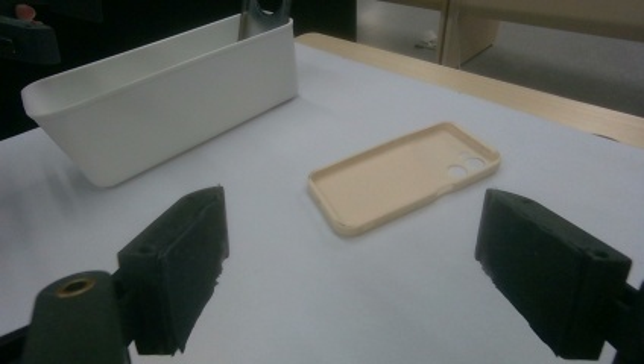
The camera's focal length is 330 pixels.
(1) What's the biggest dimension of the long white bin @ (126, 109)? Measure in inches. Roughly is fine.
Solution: 10
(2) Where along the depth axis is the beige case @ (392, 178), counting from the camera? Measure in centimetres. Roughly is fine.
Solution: 31
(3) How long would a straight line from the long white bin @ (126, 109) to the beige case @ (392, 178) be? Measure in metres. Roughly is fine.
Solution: 0.26
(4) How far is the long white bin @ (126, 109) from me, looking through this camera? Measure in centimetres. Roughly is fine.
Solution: 31
